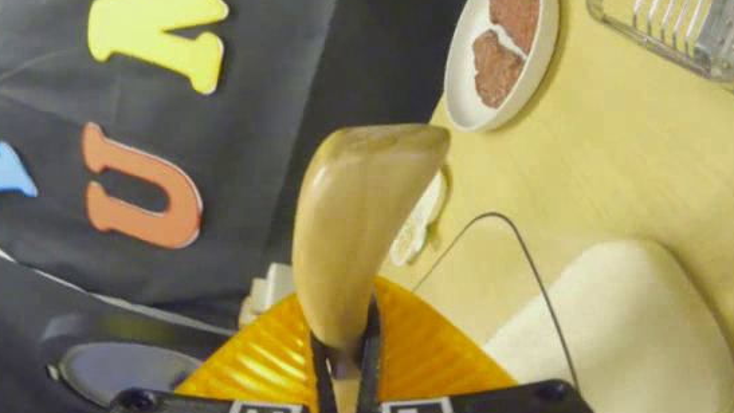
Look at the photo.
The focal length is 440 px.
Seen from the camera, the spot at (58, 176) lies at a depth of 0.83 meters.
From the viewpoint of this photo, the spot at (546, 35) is 0.34 meters away.
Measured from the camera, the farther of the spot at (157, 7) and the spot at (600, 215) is the spot at (157, 7).
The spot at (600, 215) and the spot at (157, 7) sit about 0.73 meters from each other.
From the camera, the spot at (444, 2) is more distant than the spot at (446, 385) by 0.50 meters.
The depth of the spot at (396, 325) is 0.11 meters.
